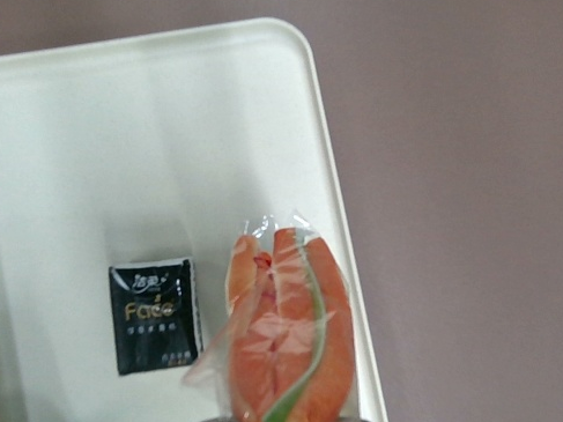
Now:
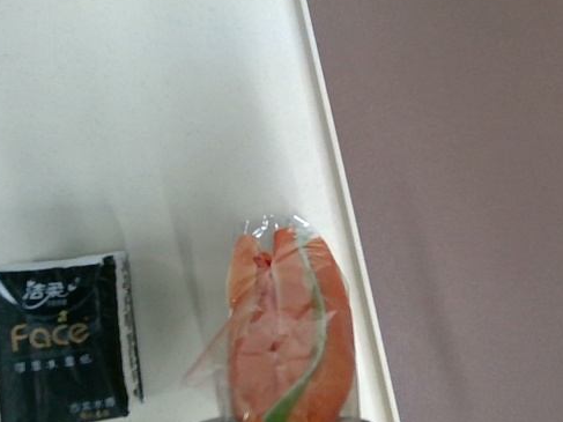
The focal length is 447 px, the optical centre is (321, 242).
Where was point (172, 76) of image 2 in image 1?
[225, 136]
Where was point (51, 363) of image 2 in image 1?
[150, 328]
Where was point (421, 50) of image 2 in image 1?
[399, 116]
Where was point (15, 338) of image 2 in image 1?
[128, 311]
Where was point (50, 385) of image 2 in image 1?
[149, 342]
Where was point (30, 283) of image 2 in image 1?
[137, 276]
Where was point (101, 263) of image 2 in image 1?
[181, 264]
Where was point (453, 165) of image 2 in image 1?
[420, 198]
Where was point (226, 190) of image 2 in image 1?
[261, 214]
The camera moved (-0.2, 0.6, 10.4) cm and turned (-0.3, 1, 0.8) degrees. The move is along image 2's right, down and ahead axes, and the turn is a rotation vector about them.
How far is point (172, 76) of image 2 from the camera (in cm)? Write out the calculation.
Same point in image 1: (225, 136)
Lens distortion: small
With the camera's turn undone = (225, 136) rotated by (0.3, -1, -0.8) degrees = (215, 135)
Shift in y = 135 - 76 = 59 px
Pixels from centre = 135 - 242 = -107 px
Depth = (focal length * move down - pixels from centre * move ahead) / shift = (447 * 0.6 - (-107) * 10.4) / 59 = (268.2 - (-1112.8)) / 59 = 1381 / 59 = 23.4 cm
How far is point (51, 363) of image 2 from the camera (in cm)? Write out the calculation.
Same point in image 1: (150, 328)
Lens distortion: small
With the camera's turn undone = (150, 328) rotated by (0.3, -1, -0.8) degrees = (142, 329)
Shift in x = 142 - 51 = 91 px
Pixels from centre = 142 - 321 = -179 px
Depth = (focal length * move right - pixels from centre * move ahead) / shift = (447 * (-0.2) - (-179) * 10.4) / 91 = (-89.4 - (-1861.6)) / 91 = 1772.2 / 91 = 19.5 cm
